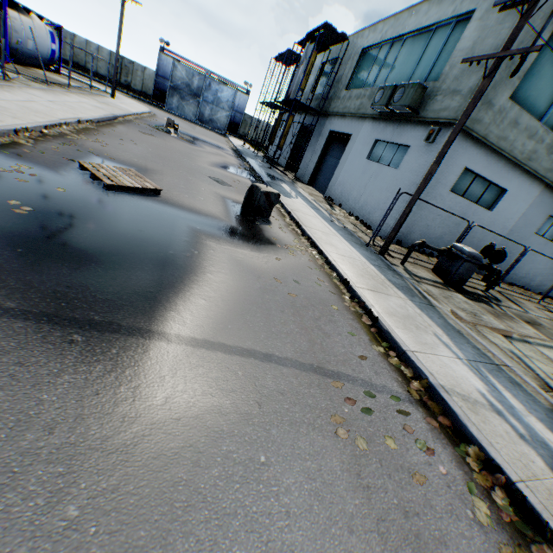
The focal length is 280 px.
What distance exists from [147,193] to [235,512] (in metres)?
6.55

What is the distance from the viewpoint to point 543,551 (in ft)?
8.22

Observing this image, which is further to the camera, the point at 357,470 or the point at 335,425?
the point at 335,425

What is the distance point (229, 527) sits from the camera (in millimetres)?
1821

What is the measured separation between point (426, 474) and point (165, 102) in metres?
44.3

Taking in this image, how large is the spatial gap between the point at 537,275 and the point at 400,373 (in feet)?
58.5

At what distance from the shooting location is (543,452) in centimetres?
350

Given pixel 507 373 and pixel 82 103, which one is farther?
pixel 82 103

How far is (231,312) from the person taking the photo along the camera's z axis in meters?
3.85

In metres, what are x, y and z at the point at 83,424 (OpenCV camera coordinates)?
(-1.40, 1.08, 2.01)

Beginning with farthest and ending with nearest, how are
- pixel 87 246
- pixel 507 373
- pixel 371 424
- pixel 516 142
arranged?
pixel 516 142 → pixel 507 373 → pixel 87 246 → pixel 371 424

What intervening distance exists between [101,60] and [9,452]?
45.0m

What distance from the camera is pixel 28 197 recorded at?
4.41 m

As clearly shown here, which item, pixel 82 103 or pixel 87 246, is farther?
pixel 82 103

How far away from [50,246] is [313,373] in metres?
3.73

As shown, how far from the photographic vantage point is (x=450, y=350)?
16.7ft

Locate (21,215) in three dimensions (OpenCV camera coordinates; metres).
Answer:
(-3.61, -0.86, 3.91)

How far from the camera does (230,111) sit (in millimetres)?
38156

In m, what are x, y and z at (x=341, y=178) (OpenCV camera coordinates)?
(3.92, -5.89, 16.61)

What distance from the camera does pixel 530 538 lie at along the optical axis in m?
2.58

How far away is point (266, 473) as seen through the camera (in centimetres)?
220

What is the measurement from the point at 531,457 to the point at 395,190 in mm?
10953

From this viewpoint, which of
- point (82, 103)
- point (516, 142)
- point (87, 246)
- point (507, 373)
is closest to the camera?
point (87, 246)
